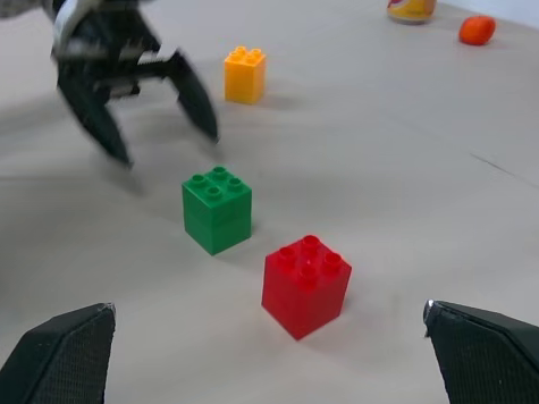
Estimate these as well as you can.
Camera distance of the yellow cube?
About 39.7 cm.
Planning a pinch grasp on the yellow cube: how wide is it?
Close to 3.7 cm.
